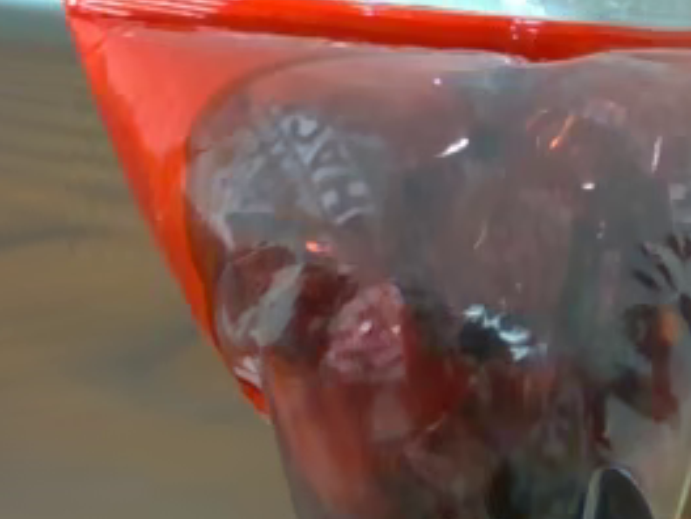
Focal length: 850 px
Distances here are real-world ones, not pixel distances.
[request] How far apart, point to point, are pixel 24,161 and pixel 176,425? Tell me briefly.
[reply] About 10.4 cm.
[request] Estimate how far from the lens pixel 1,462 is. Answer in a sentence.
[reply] It's about 27.9 cm away.
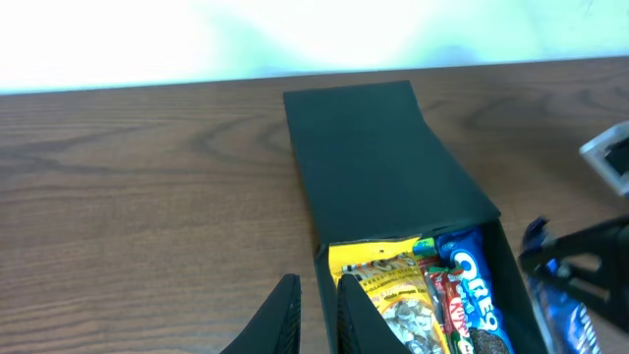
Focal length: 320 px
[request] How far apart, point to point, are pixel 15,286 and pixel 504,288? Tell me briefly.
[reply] About 52.6 cm.
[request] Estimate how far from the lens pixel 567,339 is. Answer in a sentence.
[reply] It's about 24.6 cm away.
